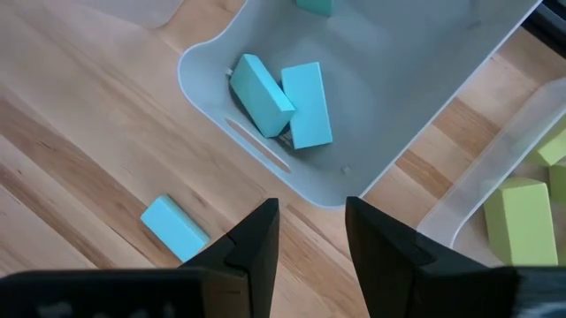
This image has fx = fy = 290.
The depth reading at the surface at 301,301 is 26.6 cm.
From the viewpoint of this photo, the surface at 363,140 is 24.0 cm away.
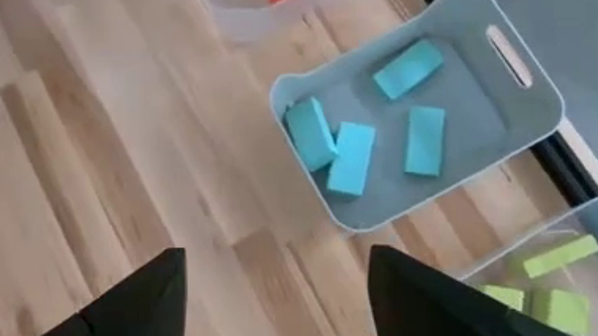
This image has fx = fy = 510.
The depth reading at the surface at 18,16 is 49.5 cm.
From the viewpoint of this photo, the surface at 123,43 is 49.4 cm away.
